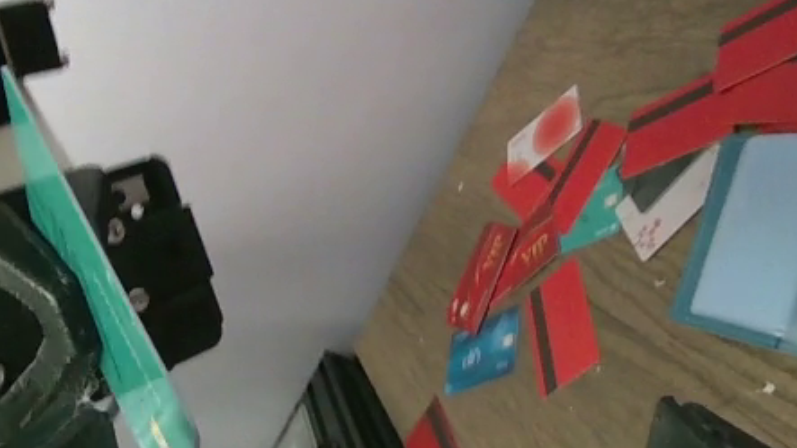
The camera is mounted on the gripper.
### To put the teal card at (x=164, y=429) dead centre, is aiming the camera a bit more to the right the correct fix?
no

### Gust hitting the teal card at (x=164, y=429) on its centre-facing side: would it move left or right in the photo?
left

